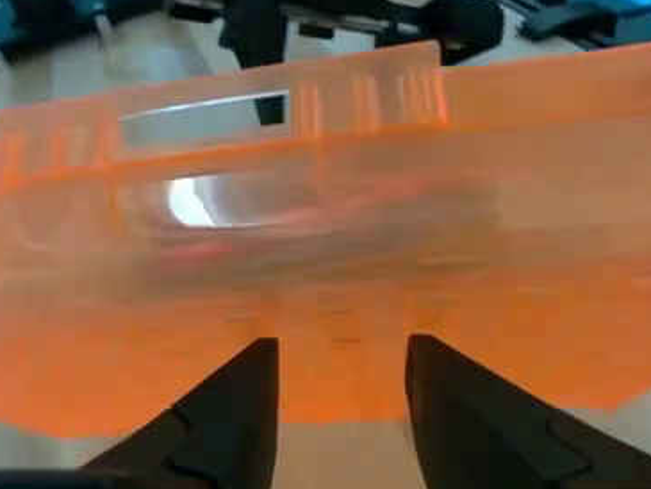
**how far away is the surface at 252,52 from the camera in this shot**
30.5 cm

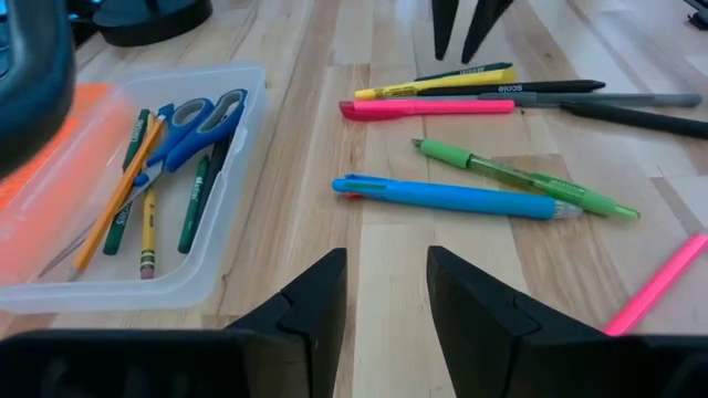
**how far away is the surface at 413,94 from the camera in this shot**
30.9 cm

